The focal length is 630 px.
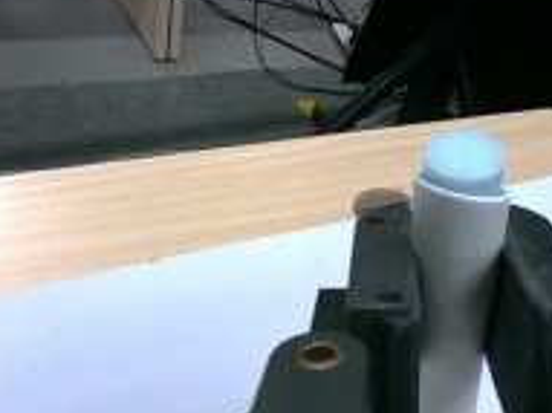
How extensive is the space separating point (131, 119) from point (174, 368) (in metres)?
1.31

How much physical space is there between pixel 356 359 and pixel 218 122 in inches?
59.90

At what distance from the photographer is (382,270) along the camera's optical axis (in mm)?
87

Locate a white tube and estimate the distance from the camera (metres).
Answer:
(455,298), 0.093 metres

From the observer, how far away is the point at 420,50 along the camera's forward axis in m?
1.38

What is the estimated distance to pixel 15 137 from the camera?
141.1 centimetres

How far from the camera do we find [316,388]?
0.07 metres

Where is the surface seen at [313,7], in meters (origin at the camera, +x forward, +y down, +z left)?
(2.037, -0.645, -0.127)

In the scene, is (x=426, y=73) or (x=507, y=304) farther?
(x=426, y=73)

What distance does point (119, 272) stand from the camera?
0.975 ft

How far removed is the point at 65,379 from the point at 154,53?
155.3cm

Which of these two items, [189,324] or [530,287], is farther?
[189,324]

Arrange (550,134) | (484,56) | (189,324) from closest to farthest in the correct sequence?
(189,324)
(550,134)
(484,56)

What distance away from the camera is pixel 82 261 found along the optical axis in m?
0.33

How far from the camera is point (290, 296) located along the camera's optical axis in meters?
0.30

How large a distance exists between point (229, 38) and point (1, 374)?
1.73 metres

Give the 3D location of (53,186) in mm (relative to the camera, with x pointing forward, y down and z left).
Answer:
(362, -11, 116)

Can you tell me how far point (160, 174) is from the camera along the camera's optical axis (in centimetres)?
38.3
